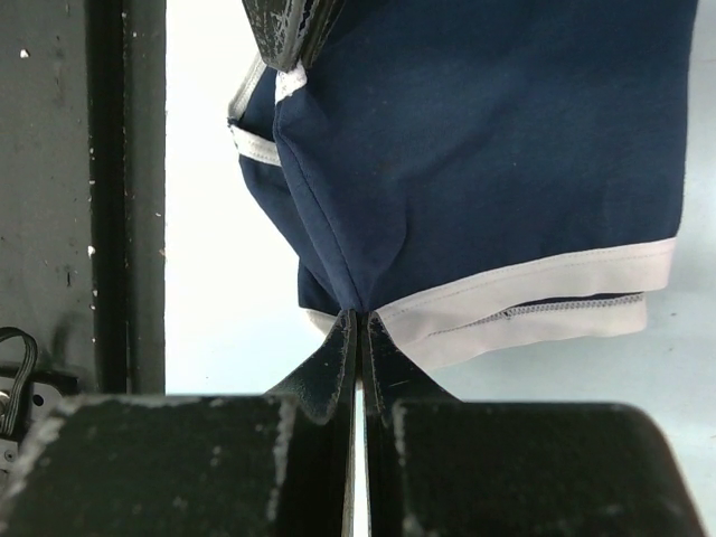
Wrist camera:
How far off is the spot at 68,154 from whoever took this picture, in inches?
about 7.8 in

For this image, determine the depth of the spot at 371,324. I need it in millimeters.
about 127 mm

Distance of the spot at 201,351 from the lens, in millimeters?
about 208 mm

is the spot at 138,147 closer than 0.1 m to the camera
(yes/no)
no

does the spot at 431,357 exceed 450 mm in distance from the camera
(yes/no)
no

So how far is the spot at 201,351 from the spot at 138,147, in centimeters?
about 10.5 cm

